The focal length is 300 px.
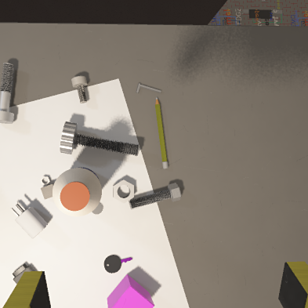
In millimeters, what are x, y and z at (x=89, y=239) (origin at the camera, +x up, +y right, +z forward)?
(-135, -102, 473)

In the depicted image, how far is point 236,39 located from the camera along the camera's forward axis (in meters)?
0.536

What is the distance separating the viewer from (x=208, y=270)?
51.0cm

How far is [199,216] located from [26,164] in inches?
11.45

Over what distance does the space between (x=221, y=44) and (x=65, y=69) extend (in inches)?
10.69

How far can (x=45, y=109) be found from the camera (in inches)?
18.39

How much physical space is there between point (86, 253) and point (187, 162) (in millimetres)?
220

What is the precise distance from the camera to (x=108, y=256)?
475mm

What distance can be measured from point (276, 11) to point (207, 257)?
1.261 metres

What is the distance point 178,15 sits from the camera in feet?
3.292

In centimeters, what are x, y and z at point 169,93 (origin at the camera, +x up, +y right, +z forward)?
(10.3, 2.6, 50.9)

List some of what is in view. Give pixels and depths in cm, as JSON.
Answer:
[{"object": "cube", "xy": [47, 191], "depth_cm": 44.6}, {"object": "charger", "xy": [30, 220], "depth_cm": 42.5}, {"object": "bolt", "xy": [72, 139], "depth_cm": 42.7}, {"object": "block", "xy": [129, 303], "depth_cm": 43.5}, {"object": "nut", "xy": [128, 196], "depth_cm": 47.2}, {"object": "bottle", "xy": [77, 191], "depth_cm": 30.9}]

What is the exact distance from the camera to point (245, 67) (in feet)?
1.764

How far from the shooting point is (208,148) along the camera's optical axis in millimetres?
519

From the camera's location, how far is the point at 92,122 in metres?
0.481
